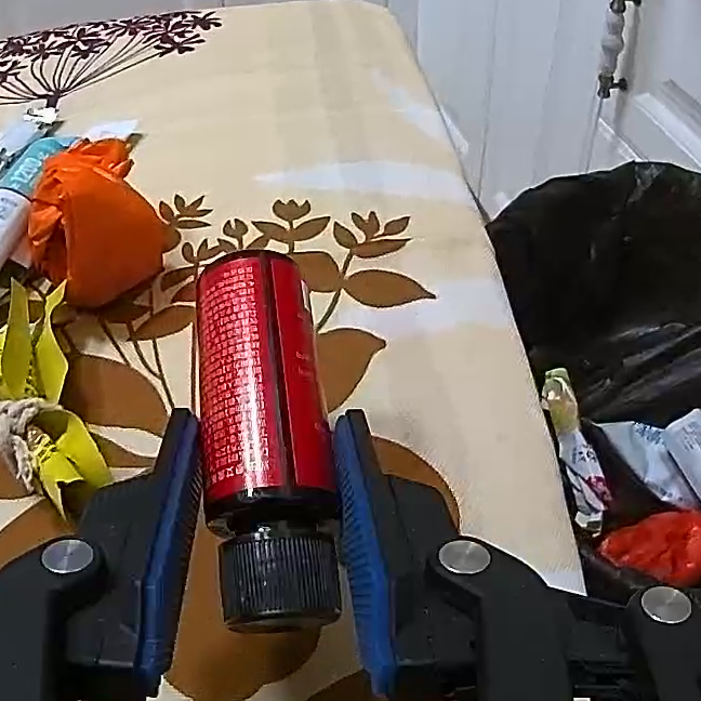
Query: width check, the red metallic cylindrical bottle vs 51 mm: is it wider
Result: no
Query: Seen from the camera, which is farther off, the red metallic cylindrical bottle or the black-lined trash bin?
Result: the black-lined trash bin
